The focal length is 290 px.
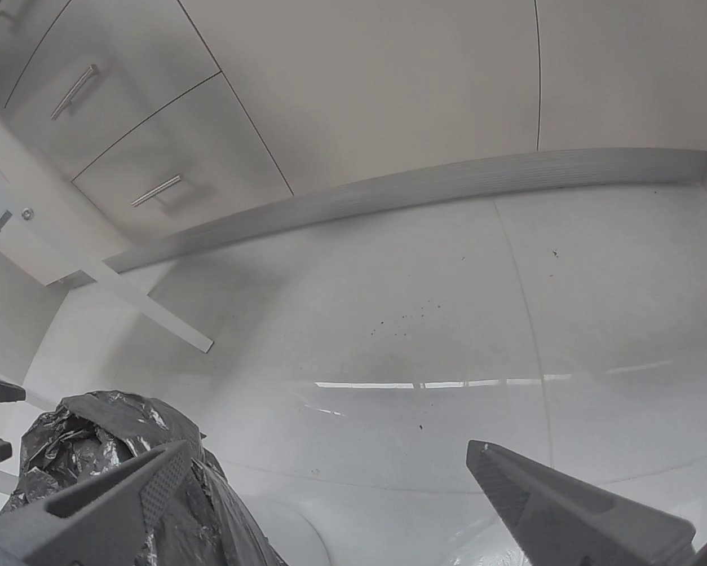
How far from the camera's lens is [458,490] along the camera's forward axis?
25.9 cm

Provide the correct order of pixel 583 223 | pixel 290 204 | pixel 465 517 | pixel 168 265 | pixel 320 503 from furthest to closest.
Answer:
pixel 168 265 → pixel 290 204 → pixel 583 223 → pixel 320 503 → pixel 465 517

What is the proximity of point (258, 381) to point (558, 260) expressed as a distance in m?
0.481

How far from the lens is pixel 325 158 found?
429mm

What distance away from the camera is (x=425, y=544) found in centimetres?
23.2

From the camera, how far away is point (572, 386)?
11.16 inches

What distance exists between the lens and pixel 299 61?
0.319 m

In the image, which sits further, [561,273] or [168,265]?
[168,265]

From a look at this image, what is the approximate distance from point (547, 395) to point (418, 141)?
0.367 m

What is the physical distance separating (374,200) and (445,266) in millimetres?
196

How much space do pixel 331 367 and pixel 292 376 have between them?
5.9 cm

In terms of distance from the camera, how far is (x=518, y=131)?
0.364 m

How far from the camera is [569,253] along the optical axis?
15.22 inches

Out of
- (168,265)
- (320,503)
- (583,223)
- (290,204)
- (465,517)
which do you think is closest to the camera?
(465,517)

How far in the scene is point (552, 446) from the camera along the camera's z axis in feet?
0.835

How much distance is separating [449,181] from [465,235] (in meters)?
0.104

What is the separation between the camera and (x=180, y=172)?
1.444 feet

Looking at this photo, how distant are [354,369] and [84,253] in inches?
15.28

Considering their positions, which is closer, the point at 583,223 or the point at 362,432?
the point at 362,432

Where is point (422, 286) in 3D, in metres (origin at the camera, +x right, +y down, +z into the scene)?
(0.101, 0.005, 0.429)

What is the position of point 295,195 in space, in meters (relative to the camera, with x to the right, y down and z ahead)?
(-0.096, -0.148, 0.479)

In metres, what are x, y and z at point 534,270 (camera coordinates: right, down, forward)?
(0.260, -0.020, 0.389)
